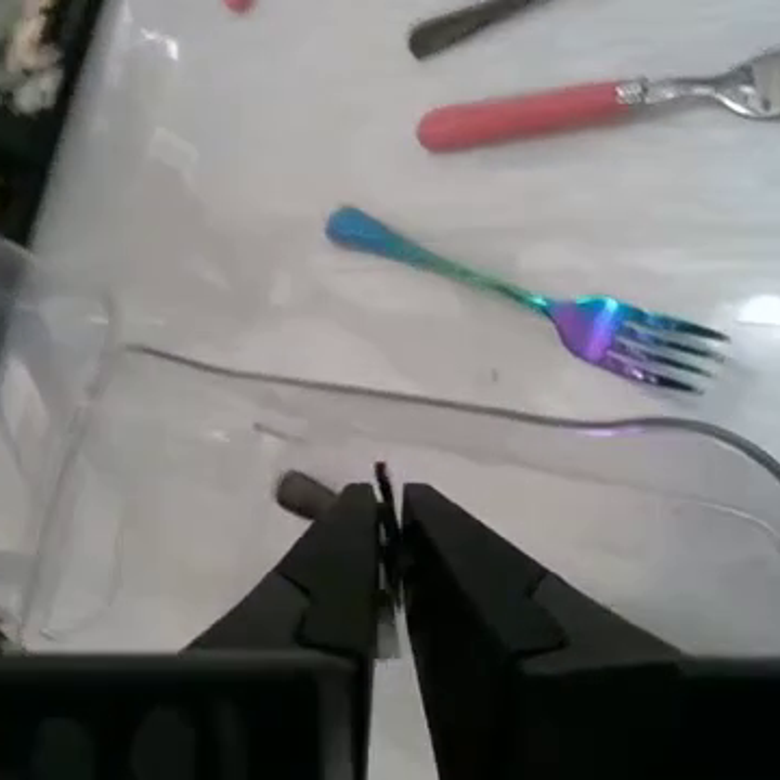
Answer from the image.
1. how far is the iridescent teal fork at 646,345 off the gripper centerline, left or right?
right by 0.104 m
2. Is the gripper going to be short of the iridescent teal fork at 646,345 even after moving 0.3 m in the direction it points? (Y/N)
N
